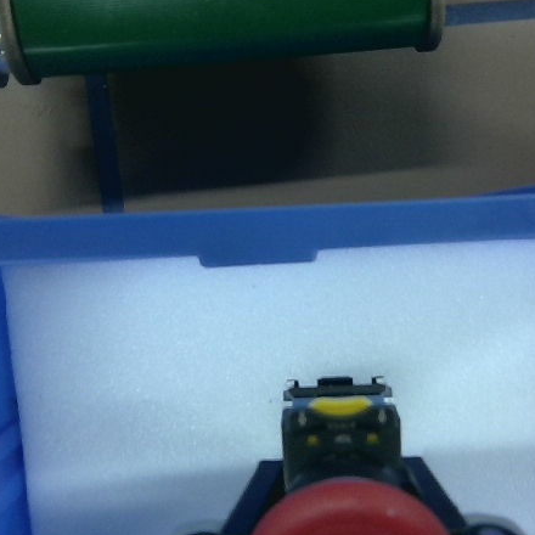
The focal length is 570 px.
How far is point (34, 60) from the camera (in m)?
0.202
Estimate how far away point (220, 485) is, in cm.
25.9
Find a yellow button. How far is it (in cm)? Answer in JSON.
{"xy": [327, 406], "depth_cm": 15.9}
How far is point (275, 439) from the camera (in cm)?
26.0
